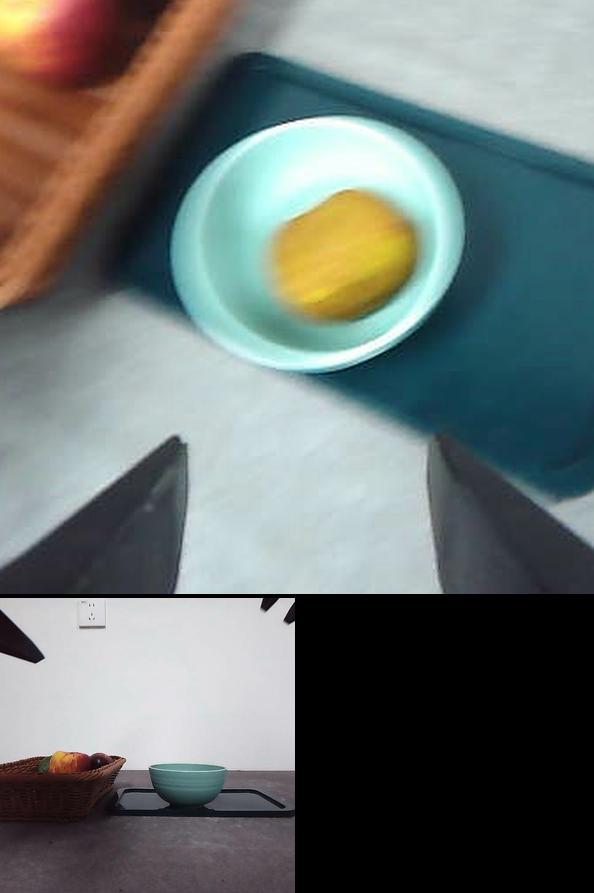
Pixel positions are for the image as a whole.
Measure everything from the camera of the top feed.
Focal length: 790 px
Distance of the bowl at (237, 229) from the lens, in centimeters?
38.3 centimeters.
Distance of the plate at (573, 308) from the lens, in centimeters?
37.2 centimeters.
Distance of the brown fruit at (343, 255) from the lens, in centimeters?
35.2 centimeters.
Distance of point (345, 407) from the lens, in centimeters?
37.8 centimeters.
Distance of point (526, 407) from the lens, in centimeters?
35.9 centimeters.
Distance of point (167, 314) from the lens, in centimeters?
41.1 centimeters.
